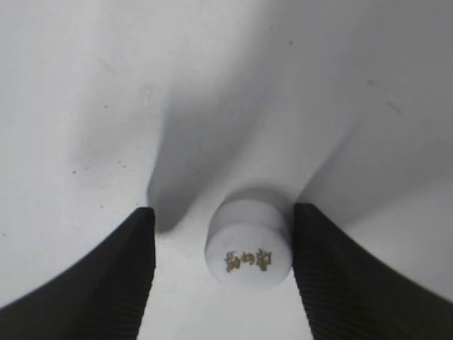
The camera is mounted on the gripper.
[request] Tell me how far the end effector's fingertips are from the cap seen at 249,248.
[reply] 1.6 centimeters
